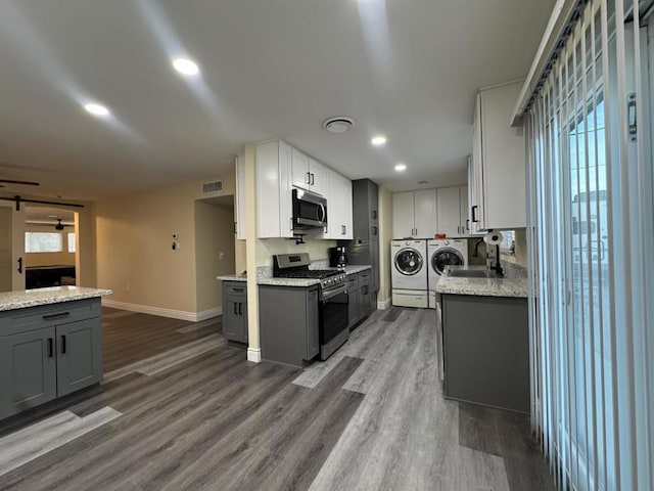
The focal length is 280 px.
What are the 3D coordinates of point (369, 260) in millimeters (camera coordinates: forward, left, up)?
(4879, -740, -258)

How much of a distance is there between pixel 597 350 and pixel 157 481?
2.12 meters

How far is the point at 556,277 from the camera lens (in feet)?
4.58

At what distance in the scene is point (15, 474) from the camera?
1553 mm

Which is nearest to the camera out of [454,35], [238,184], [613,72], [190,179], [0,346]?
[613,72]

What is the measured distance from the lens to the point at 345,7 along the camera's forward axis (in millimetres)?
1333

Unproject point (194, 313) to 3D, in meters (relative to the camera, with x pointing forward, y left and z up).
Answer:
(4.75, 2.24, -1.15)

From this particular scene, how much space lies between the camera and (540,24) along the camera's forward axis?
1.45 m

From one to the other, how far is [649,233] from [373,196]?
4.43 m

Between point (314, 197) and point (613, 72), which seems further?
point (314, 197)

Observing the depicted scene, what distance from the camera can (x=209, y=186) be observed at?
455 cm

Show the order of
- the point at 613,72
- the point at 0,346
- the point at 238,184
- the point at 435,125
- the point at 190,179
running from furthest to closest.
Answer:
the point at 190,179 → the point at 238,184 → the point at 435,125 → the point at 0,346 → the point at 613,72

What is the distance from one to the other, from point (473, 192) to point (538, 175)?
1.29m

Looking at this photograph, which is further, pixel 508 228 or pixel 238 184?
pixel 238 184

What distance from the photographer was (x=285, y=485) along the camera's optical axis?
4.74ft

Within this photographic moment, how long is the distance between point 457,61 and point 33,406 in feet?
12.4

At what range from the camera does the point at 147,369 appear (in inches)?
113

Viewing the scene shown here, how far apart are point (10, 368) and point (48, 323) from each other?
0.33m

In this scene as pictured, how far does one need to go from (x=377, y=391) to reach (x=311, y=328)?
86cm

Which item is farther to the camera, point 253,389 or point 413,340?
point 413,340

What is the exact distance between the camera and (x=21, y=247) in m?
4.98

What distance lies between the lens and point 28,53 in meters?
1.58

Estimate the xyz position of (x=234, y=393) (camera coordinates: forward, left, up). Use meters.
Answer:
(2.37, 0.78, -1.25)
